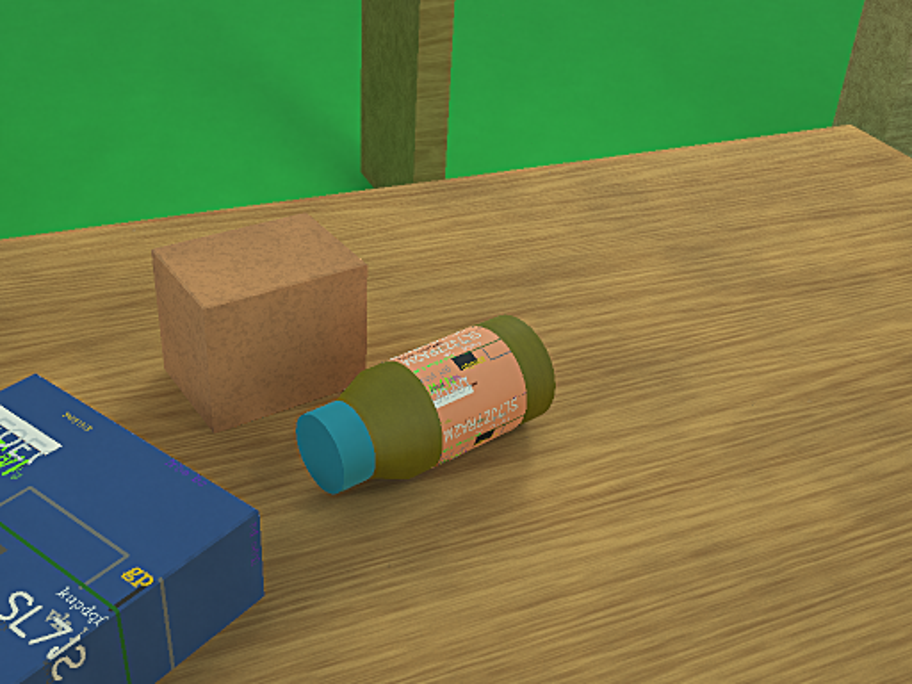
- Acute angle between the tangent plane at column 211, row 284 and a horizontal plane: 0°
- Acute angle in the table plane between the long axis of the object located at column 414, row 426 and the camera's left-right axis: 40°
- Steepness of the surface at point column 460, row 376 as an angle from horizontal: 32°
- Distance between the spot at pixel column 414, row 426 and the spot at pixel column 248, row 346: 75 mm
